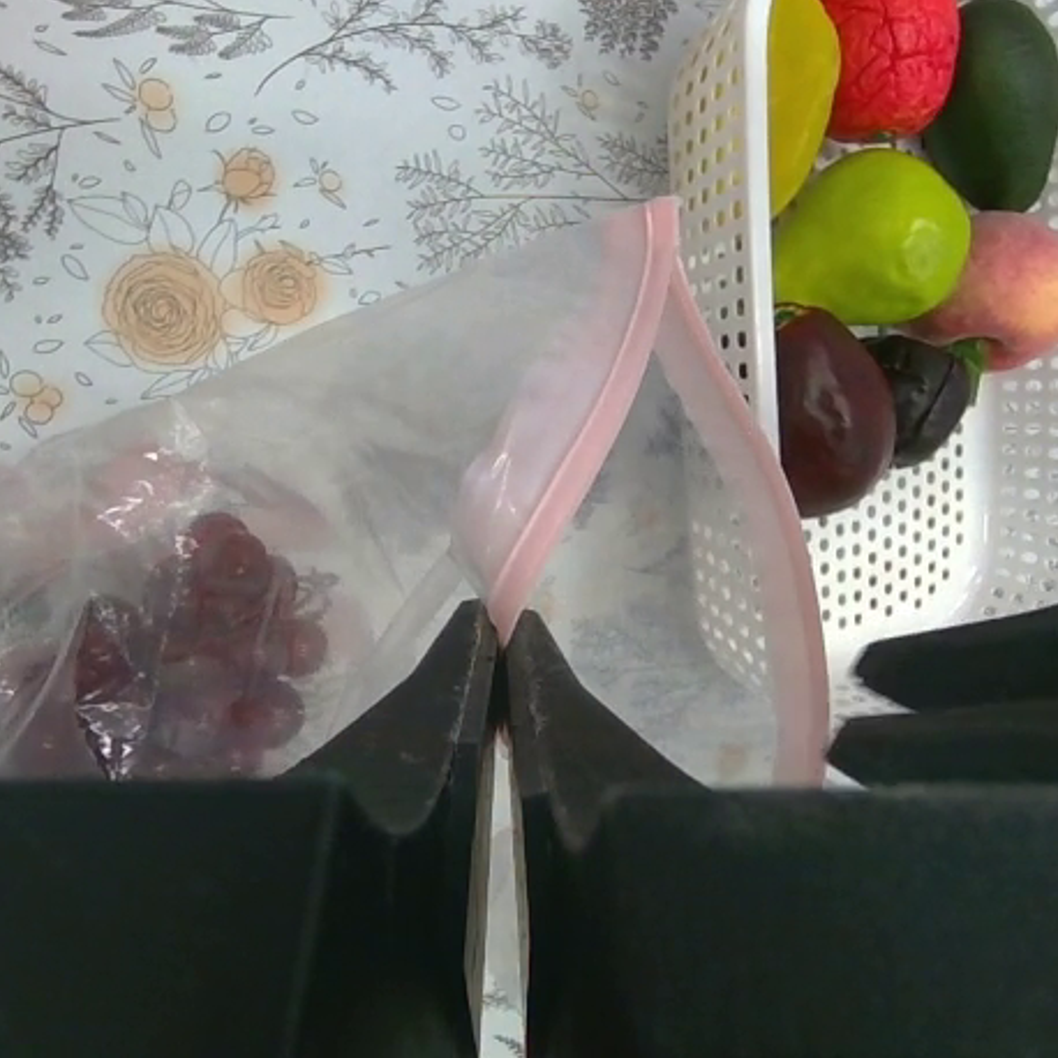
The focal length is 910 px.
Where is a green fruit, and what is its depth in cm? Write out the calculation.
Position in the image: (874, 236)
Edges: (794, 208), (961, 269)
Size in the image = √((961 - 794)² + (269 - 208)²) = 178 px
Actual size ≈ 7.4 cm
Distance = focal length · actual size / size in the image = 910 · 7.4 / 178 = 37.8 cm
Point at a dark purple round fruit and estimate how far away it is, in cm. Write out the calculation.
Position in the image: (837, 421)
Edges: (833, 318), (840, 509)
Size in the image = √((840 - 833)² + (509 - 318)²) = 191 px
Actual size ≈ 7.5 cm
Distance = focal length · actual size / size in the image = 910 · 7.5 / 191 = 35.7 cm
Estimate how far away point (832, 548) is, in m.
0.445
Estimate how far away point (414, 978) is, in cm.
5.6
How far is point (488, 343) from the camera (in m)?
0.362
